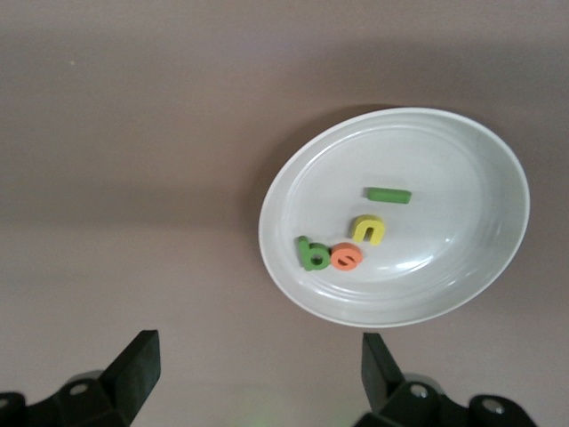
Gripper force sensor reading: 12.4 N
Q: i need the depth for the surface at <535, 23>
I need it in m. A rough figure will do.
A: 0.20m.
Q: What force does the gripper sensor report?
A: 12.4 N
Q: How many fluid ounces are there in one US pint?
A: There are 16 US fluid ounces in one US liquid pint.
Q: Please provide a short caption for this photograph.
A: Colourful letter-shaped pieces rest on a white oval plate in front of a robotic gripper.
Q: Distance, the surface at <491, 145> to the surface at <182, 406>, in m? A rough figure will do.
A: 0.45m.
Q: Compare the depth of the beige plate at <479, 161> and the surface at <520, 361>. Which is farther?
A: The surface at <520, 361>.
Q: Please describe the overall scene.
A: A white oval plate lies on a plain, greyish-beige surface and holds several small letter-shaped pieces in green, yellow and orange. Two black gripper fingers are visible along the lower edge of the view.
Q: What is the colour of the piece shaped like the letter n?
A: Yellow
